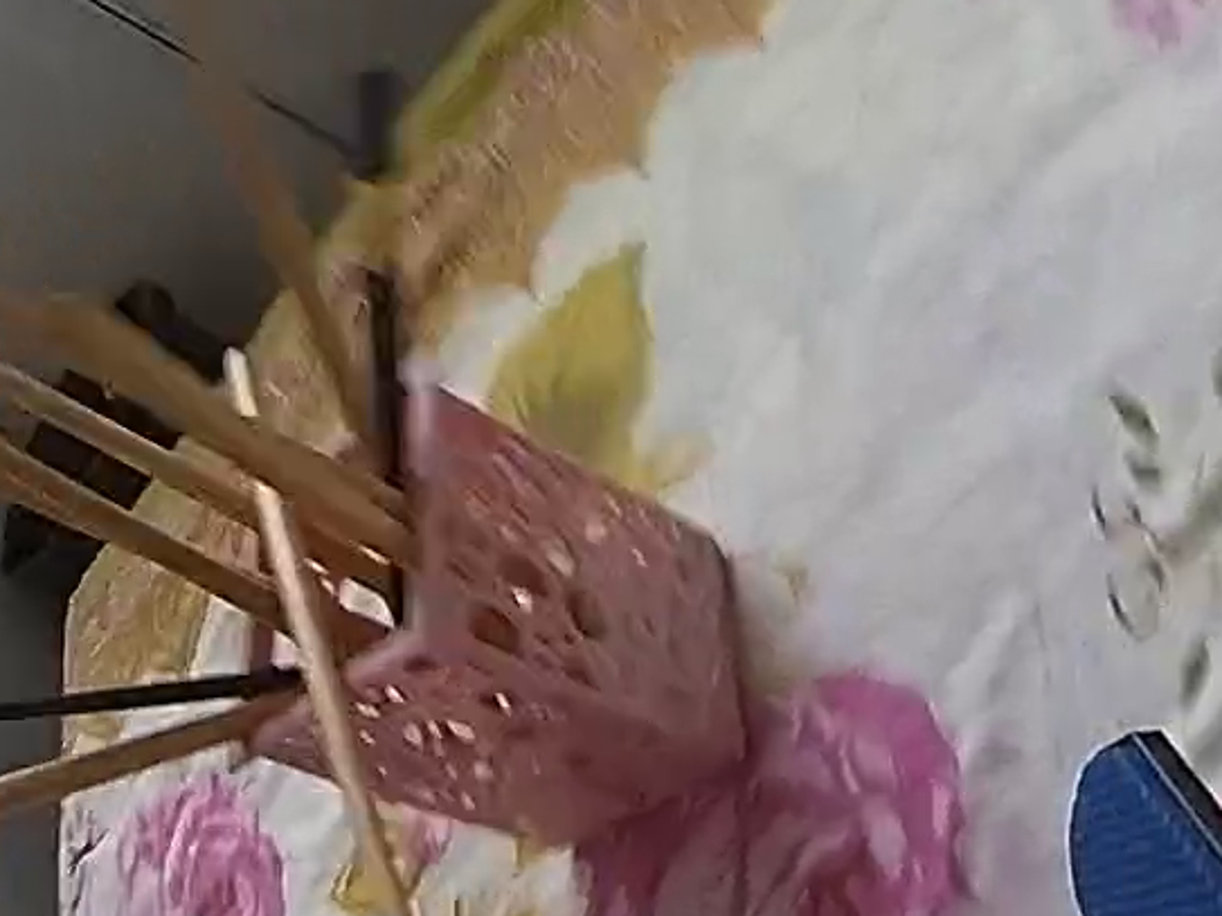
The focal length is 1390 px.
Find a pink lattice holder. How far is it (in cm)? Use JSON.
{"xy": [552, 687], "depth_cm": 28.6}
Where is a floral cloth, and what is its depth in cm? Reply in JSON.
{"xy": [1178, 271], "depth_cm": 27.3}
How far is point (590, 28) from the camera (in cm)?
54.4
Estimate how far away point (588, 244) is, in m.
0.476
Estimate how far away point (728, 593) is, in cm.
34.8
